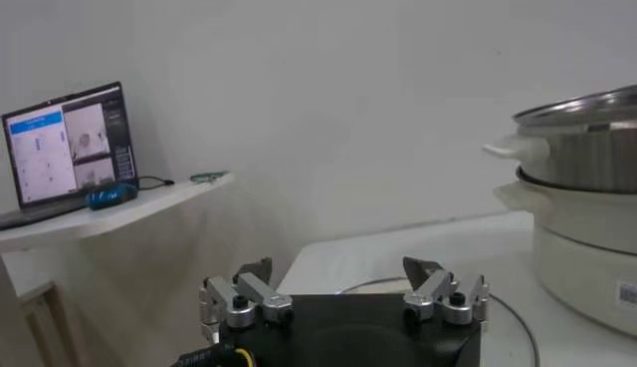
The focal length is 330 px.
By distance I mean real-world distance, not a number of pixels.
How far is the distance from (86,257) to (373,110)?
36.64 inches

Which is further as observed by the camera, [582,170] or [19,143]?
[19,143]

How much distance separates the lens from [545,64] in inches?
24.65

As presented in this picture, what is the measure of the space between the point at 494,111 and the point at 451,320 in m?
0.624

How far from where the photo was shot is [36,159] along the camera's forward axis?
2.638 ft

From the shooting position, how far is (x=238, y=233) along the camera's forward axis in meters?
0.839

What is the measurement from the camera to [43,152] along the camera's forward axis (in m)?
0.799

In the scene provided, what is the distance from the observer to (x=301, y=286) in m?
0.566

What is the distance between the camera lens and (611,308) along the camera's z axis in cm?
31.1

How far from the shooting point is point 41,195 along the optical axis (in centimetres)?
80.6

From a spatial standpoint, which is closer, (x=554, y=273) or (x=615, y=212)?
(x=615, y=212)

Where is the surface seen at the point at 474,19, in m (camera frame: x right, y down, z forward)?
(0.300, -0.327, 0.636)

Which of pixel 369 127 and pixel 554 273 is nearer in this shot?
pixel 554 273

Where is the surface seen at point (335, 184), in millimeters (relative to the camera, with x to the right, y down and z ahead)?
(33, -4, 761)

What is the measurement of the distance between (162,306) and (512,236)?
910mm

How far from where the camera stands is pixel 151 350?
975 millimetres

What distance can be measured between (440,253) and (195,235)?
2.032 feet
